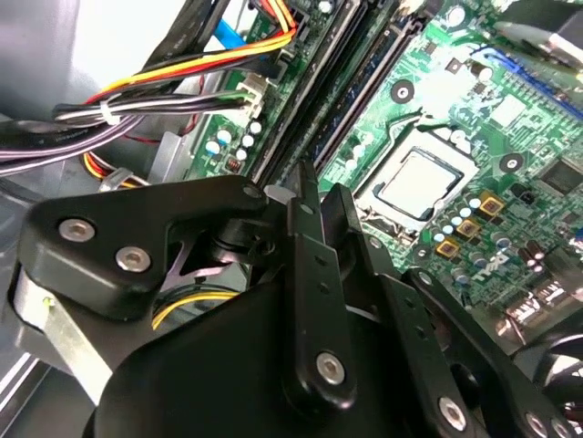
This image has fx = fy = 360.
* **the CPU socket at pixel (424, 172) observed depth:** 8 in.
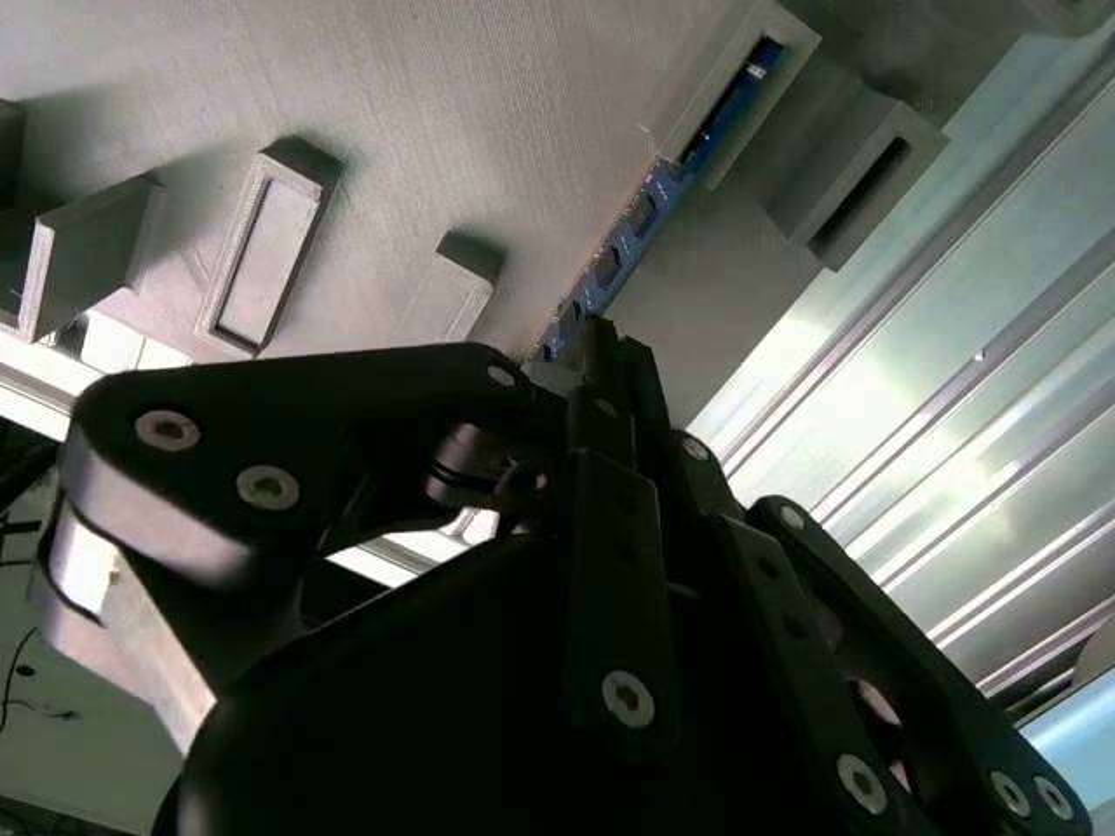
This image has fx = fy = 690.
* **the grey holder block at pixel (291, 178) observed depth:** 6 in.
